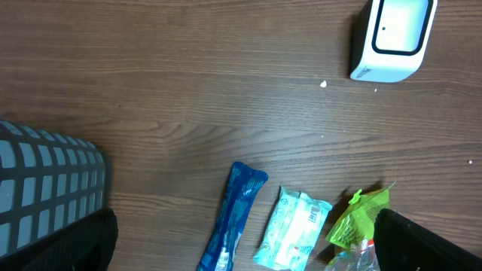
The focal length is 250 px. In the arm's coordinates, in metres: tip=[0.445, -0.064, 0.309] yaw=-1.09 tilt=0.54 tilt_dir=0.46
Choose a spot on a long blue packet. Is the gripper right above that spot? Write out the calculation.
Long blue packet: pixel (248, 179)
Where the gripper would land: (238, 173)
Gap right in the picture ≈ 0.015 m
Gap up in the picture ≈ -0.008 m
Picture right, in the arm's axes = (cos(yaw), sin(yaw)) = (cos(-1.09), sin(-1.09)) = (0.462, -0.887)
Picture up, in the arm's axes = (-sin(yaw), cos(yaw)) = (0.887, 0.462)
Move = gap right × picture right + gap up × picture up = 0.015 × (0.462, -0.887) + (-0.008) × (0.887, 0.462) = (0.000, -0.017) m
Goal = tip + move = (0.445, -0.064) + (0.000, -0.017) = (0.445, -0.081) m
Distance to move = √(0.000² + (-0.017)²) = 0.017 m
Lined up (within 0.02 m)? 0.017 < 0.02, so yes
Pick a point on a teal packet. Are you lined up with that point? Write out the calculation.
Teal packet: pixel (300, 213)
Where the gripper would land: (238, 173)
Gap right in the picture ≈ 0.094 m
Gap up in the picture ≈ -0.059 m
Picture right, in the arm's axes = (cos(yaw), sin(yaw)) = (cos(-1.09), sin(-1.09)) = (0.462, -0.887)
Picture up, in the arm's axes = (-sin(yaw), cos(yaw)) = (0.887, 0.462)
Move = gap right × picture right + gap up × picture up = 0.094 × (0.462, -0.887) + (-0.059) × (0.887, 0.462) = (-0.009, -0.111) m
Goal = tip + move = (0.445, -0.064) + (-0.009, -0.111) = (0.436, -0.175) m
Distance to move = √((-0.009)² + (-0.111)²) = 0.111 m
Lined up (within 0.02 m)? 0.111 ≥ 0.02, so no
